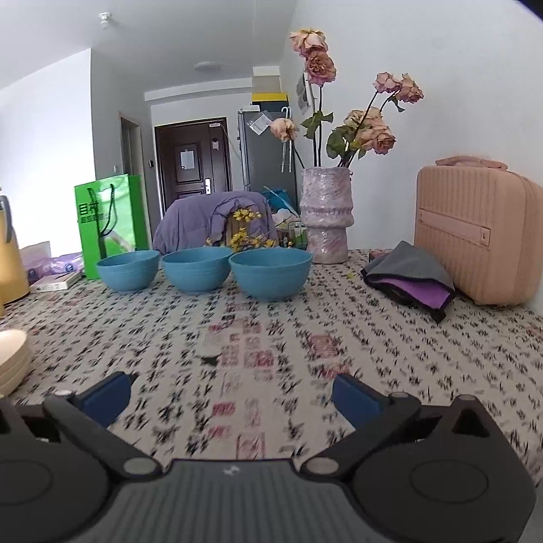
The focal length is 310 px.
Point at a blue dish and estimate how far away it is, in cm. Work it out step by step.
Location: (270, 274)
Endpoints: (234, 274), (308, 274)
Size in the image = 308 − 234 = 74 px
Real size ≈ 12.7 cm
Distance from the camera = focal length × real size ÷ size in the image = 310 × 12.7 ÷ 74 = 53.2 cm
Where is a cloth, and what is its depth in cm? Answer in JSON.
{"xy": [195, 219], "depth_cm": 144.8}
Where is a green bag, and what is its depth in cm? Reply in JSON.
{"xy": [110, 206], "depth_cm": 76.9}
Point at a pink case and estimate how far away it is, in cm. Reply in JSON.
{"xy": [481, 219], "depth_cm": 38.3}
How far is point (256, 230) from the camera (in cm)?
137.7
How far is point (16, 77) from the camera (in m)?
2.22
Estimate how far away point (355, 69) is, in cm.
108.2
